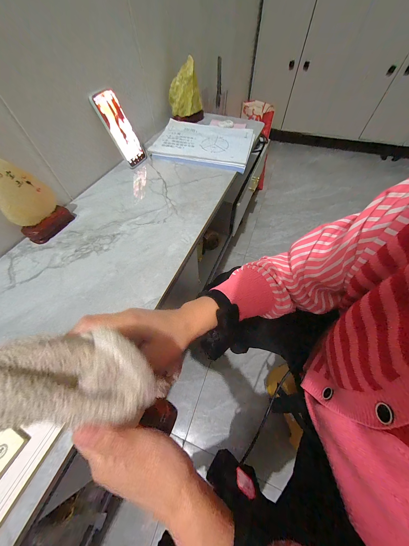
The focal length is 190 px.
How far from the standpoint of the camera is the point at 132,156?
0.531m

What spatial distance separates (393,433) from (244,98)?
1971 millimetres

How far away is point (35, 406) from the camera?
0.105m

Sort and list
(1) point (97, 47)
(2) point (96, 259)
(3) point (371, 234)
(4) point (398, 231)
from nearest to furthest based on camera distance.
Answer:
(4) point (398, 231) → (3) point (371, 234) → (2) point (96, 259) → (1) point (97, 47)

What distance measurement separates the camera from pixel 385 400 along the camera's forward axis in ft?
0.592

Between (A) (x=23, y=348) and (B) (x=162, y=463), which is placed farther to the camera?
(B) (x=162, y=463)

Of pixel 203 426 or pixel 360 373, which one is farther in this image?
pixel 203 426

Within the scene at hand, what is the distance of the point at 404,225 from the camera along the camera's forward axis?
0.544 ft

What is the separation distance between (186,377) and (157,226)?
0.554 meters

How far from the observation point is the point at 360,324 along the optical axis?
20.9 centimetres

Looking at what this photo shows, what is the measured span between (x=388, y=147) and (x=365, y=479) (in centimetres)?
241.9

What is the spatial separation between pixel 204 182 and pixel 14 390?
1.698 ft

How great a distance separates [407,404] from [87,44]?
35.68 inches

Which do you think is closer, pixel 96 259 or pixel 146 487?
pixel 146 487

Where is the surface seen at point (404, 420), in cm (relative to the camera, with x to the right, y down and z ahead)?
(17.5, 12.9, 16.2)

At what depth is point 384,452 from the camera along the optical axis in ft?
0.586

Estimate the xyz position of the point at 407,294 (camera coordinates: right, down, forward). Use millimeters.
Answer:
(182, 20, 167)

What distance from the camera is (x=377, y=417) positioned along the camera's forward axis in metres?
0.184

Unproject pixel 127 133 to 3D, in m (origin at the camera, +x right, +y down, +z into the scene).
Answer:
(-0.214, -0.384, 0.512)

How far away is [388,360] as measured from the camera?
183 millimetres

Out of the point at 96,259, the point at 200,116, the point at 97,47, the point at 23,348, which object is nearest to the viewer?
the point at 23,348

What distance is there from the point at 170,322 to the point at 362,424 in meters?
0.235

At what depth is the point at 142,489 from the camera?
147 mm
